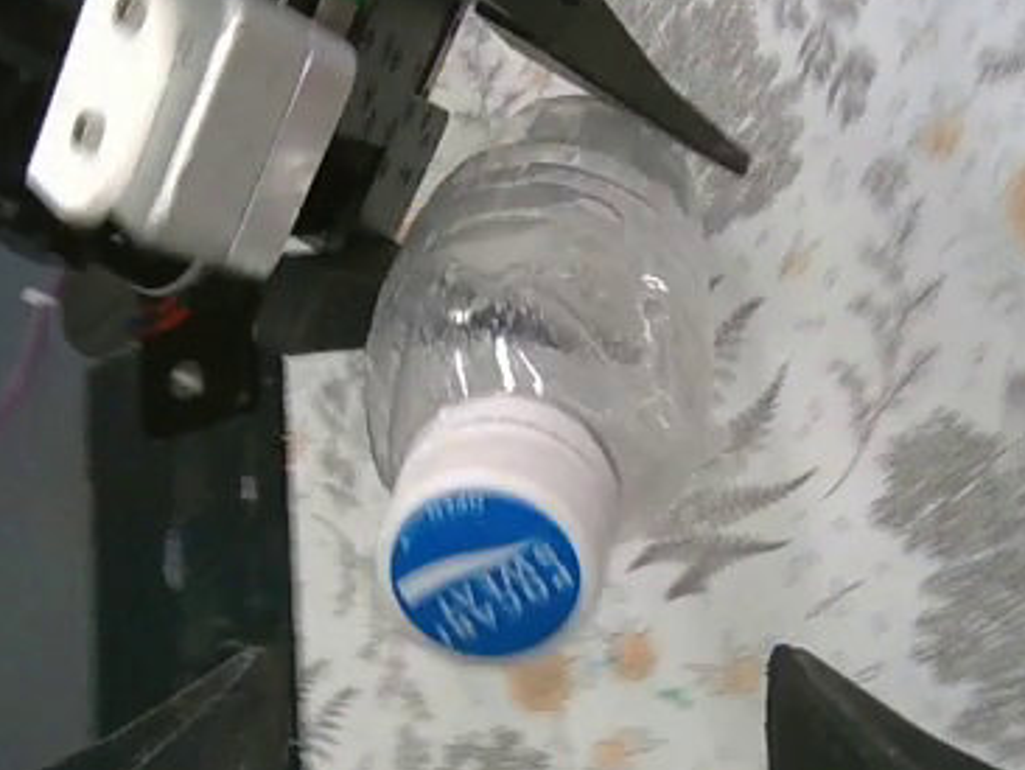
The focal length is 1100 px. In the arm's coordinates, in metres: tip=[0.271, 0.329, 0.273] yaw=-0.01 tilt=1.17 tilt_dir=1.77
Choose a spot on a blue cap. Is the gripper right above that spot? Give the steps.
Blue cap: pixel (483, 564)
Where the gripper would land: (525, 674)
Gap right in the image ≈ 0.002 m
Gap up in the image ≈ 0.012 m
Image right, in the arm's axes = (cos(yaw), sin(yaw)) = (cos(-0.01), sin(-0.01)) = (1.000, -0.010)
Image up, in the arm's axes = (-sin(yaw), cos(yaw)) = (0.010, 1.000)
Move = gap right · image right + gap up · image up = 0.002 · (1.000, -0.010) + 0.012 · (0.010, 1.000) = (0.002, 0.012) m
New position = tip + move = (0.271, 0.329) + (0.002, 0.012) = (0.273, 0.341) m
Length of the move = √(0.002² + 0.012²) = 0.012 m
Lined up (within 0.02 m)? 0.012 < 0.02, so yes
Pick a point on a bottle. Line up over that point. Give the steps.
Bottle: pixel (550, 326)
Where the gripper would land: (525, 674)
Gap right in the image ≈ 0.002 m
Gap up in the image ≈ 0.053 m
Image right, in the arm's axes = (cos(yaw), sin(yaw)) = (cos(-0.01), sin(-0.01)) = (1.000, -0.010)
Image up, in the arm's axes = (-sin(yaw), cos(yaw)) = (0.010, 1.000)
Move = gap right · image right + gap up · image up = 0.002 · (1.000, -0.010) + 0.053 · (0.010, 1.000) = (0.003, 0.053) m
New position = tip + move = (0.271, 0.329) + (0.003, 0.053) = (0.274, 0.382) m
Length of the move = √(0.003² + 0.053²) = 0.053 m
Lined up before the move (within 0.02 m)? 0.053 ≥ 0.02, so no
